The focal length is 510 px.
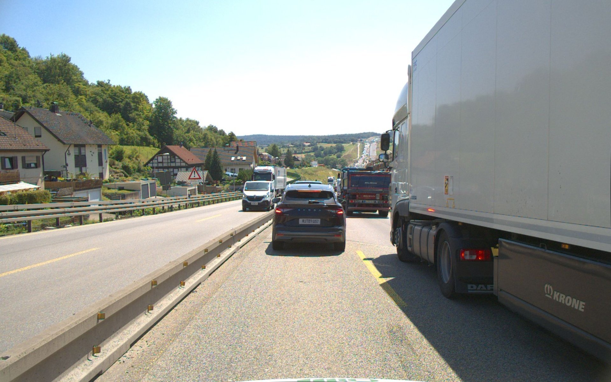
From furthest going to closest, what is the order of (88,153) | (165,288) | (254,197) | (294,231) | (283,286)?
(88,153), (254,197), (294,231), (283,286), (165,288)

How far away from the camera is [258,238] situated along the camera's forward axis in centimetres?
1552

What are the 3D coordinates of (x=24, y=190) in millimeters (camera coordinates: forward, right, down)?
(49359, -27441, 254)

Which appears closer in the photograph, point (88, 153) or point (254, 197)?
point (254, 197)

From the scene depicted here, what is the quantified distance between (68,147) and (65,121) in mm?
6715

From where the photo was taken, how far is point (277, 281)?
836 cm

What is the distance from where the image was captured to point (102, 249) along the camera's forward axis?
12518 mm

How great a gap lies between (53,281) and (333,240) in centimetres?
587

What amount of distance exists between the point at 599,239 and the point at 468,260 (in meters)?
2.96

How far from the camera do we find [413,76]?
9847 mm

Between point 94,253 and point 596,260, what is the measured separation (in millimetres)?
10662

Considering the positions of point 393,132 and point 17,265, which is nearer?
point 17,265

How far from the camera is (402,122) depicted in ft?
37.2

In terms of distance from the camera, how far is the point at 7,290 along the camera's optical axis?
7592mm

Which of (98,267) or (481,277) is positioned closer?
(481,277)

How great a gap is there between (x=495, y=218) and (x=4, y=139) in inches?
2265

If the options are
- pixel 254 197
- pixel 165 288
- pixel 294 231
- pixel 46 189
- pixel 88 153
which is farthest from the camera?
pixel 88 153

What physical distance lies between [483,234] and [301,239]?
5.76 meters

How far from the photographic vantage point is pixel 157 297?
6027 mm

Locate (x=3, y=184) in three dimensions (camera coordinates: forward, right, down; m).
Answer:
(48.61, -29.02, -0.31)

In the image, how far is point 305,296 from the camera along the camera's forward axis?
7288 millimetres

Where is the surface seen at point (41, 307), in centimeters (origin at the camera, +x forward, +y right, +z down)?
(660, -346, 146)

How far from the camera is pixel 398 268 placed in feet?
33.0
